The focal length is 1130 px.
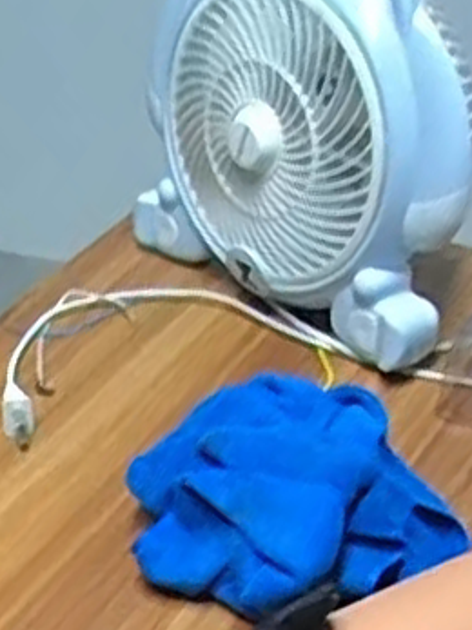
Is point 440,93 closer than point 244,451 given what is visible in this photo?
No

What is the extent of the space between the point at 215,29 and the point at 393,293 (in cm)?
20.5

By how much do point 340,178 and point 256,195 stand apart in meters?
0.066

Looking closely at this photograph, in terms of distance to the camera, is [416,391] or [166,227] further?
[166,227]

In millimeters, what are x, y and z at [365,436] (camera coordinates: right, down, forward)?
(66, 62, 570)

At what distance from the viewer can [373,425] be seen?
58.5 cm

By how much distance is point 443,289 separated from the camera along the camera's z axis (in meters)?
0.873

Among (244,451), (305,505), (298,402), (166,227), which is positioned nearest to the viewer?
(305,505)

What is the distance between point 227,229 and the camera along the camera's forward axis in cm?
78.9

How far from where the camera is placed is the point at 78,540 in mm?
616

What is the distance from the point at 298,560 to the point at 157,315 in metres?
0.339

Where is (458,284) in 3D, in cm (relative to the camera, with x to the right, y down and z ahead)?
(16.7, -2.2, 86.9)

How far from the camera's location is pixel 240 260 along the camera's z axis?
0.786m

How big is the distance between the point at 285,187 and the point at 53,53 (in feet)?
3.846

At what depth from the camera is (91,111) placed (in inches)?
74.77

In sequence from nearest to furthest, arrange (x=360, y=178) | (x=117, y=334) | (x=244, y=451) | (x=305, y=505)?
(x=305, y=505) < (x=244, y=451) < (x=360, y=178) < (x=117, y=334)

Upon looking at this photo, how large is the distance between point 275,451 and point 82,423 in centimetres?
18.2

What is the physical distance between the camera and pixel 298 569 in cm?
49.7

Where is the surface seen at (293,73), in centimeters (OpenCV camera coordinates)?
(3.4, -14.5, 71.6)

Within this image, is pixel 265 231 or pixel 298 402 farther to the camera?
pixel 265 231

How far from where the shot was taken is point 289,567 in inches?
19.64

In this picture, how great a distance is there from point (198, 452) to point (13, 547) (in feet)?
0.398

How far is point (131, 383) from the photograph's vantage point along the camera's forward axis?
73.5cm
